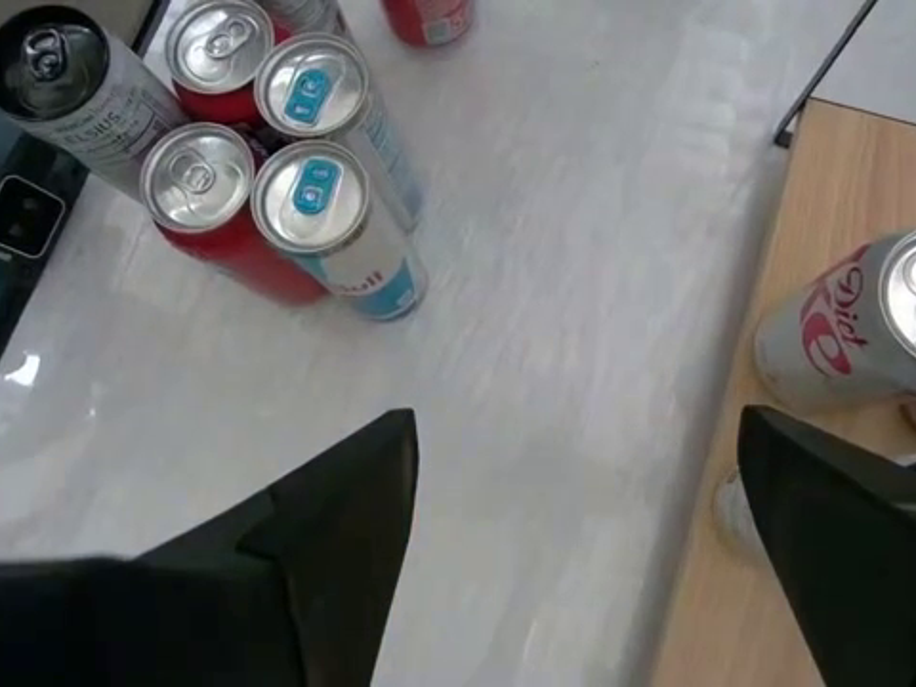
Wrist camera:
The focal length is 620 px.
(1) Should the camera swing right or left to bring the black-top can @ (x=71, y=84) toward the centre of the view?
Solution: Left
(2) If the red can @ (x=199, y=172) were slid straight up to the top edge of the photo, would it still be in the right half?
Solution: No
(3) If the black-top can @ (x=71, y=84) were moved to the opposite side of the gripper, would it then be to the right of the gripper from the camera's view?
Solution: Yes
